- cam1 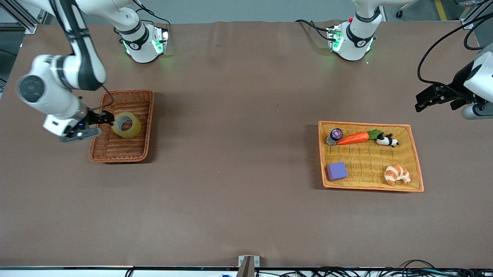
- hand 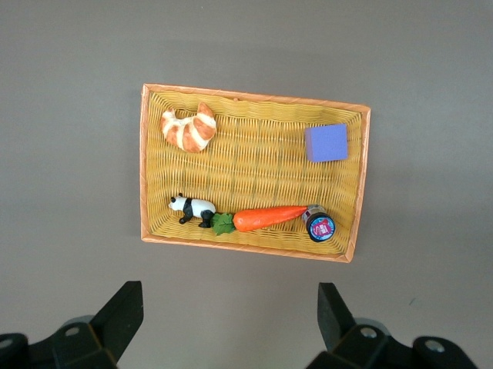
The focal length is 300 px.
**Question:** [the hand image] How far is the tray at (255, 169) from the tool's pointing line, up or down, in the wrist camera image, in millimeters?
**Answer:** 61mm up

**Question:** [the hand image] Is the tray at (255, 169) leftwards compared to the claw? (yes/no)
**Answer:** no

